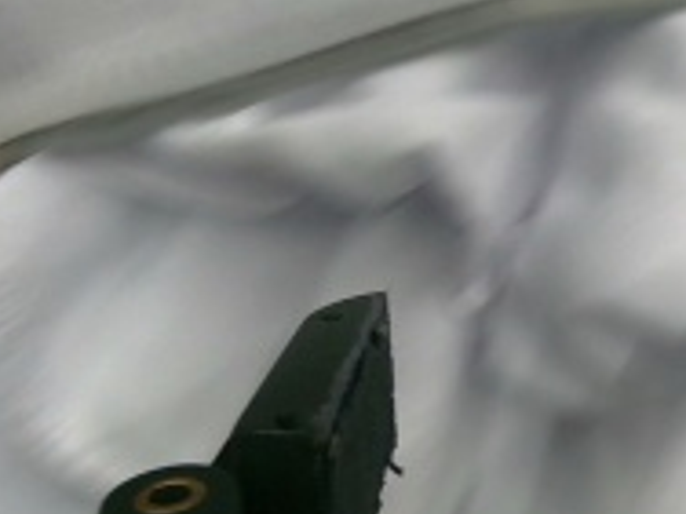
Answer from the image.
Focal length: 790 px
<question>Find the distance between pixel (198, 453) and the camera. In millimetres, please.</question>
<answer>It's roughly 181 mm from the lens.</answer>
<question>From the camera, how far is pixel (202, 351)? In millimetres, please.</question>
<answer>Estimated at 188 mm.</answer>
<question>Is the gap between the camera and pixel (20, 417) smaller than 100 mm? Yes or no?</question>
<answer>no</answer>
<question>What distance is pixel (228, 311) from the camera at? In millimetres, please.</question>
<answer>Roughly 189 mm.</answer>
